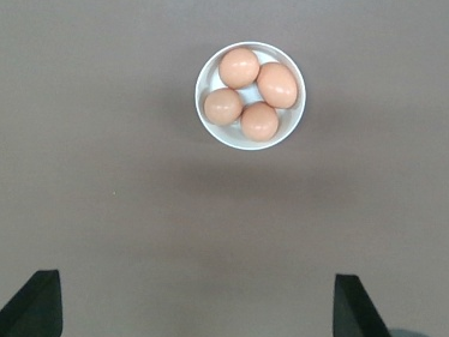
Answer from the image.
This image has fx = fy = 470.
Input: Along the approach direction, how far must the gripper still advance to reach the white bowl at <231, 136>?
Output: Around 14.2 in to go.
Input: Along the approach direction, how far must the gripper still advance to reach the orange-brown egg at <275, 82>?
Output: Around 13.7 in to go.
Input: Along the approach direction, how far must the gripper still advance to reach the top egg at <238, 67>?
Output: Around 13.5 in to go.
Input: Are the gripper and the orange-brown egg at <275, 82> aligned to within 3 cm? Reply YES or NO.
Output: NO
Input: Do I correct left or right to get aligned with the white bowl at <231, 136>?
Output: From what I can see, right.
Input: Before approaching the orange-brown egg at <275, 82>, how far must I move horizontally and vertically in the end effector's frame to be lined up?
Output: You'd move 2.4 in right and 2.2 in up.
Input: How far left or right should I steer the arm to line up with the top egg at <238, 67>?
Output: Probably 0.8 in right.
